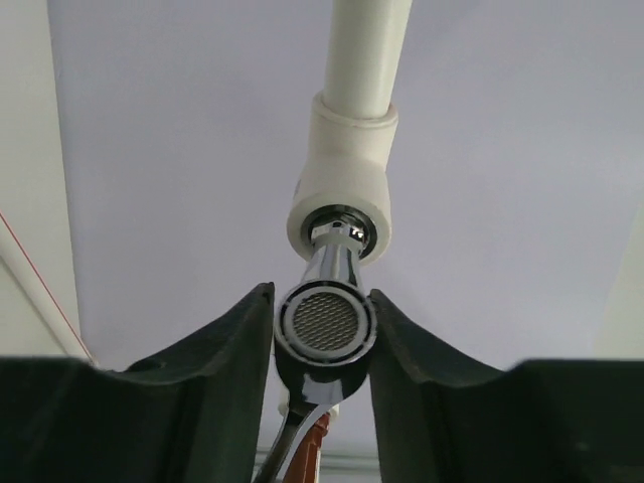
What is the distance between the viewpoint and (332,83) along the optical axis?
0.139 meters

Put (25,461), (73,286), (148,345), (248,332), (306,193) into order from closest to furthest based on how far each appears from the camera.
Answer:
(25,461) < (248,332) < (306,193) < (73,286) < (148,345)

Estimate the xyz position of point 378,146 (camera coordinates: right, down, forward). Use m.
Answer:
(0.021, -0.036, 0.149)

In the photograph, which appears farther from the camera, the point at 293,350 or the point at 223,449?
the point at 293,350

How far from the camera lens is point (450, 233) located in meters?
0.659

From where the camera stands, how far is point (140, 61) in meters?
0.555

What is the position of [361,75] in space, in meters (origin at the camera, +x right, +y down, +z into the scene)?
(0.013, -0.056, 0.133)

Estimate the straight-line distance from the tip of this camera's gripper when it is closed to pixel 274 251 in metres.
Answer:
0.512

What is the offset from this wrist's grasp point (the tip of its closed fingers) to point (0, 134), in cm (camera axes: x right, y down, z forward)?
(-37.9, -14.4, 31.2)

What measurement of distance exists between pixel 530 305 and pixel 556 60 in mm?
408

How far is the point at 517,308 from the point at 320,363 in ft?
2.343

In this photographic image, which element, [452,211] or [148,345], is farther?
[148,345]

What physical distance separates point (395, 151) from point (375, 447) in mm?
570

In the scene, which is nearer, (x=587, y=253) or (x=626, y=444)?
(x=626, y=444)

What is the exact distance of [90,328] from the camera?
686 mm

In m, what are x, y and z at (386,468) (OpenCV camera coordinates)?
(0.013, 0.046, 0.080)

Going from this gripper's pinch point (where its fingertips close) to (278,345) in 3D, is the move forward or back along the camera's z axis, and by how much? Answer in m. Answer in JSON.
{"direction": "back", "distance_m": 0.049}

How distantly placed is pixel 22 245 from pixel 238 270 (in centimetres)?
29.9

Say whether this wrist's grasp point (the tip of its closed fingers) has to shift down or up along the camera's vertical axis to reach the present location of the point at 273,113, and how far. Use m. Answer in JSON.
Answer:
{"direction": "up", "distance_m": 0.208}

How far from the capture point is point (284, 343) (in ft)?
0.329

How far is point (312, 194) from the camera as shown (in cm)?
13.7

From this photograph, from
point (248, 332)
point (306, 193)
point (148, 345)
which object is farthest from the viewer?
point (148, 345)

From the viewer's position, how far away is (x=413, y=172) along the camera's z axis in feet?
2.045

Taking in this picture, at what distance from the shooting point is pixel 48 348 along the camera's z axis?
589mm

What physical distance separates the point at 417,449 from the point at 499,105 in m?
0.641

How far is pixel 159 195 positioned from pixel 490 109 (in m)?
0.529

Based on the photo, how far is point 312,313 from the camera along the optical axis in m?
0.107
